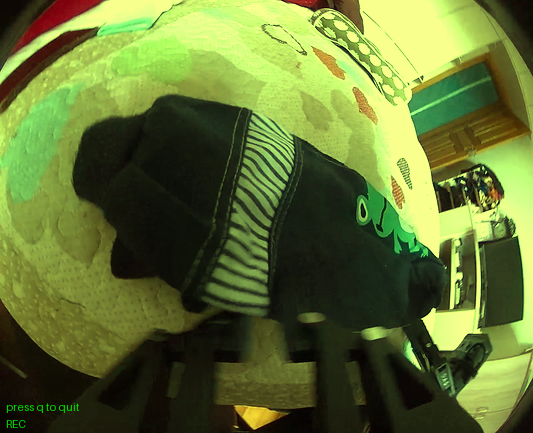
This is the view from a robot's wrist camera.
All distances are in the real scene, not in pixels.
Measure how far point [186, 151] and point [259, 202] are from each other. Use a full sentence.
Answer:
Point [186, 151] and point [259, 202] are 1.7 inches apart.
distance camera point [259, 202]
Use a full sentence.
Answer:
The camera is separated from point [259, 202] by 4.0 inches.
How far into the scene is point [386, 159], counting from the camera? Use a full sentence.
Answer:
The distance between the lens and point [386, 159] is 12.2 inches.
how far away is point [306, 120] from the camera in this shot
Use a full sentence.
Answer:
In camera coordinates, point [306, 120] has a depth of 8.1 inches.
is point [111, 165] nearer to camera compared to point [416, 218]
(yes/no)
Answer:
yes
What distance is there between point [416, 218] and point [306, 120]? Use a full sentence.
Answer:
A string stretched from point [416, 218] to point [306, 120] would measure 12.3 inches.
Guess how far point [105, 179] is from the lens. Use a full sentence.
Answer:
Point [105, 179] appears at a camera distance of 2.6 inches.
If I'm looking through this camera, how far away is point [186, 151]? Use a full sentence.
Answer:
Looking through the camera, point [186, 151] is about 3.2 inches away.
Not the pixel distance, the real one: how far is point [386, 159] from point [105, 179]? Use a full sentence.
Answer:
A string stretched from point [386, 159] to point [105, 179] would measure 15.3 inches.
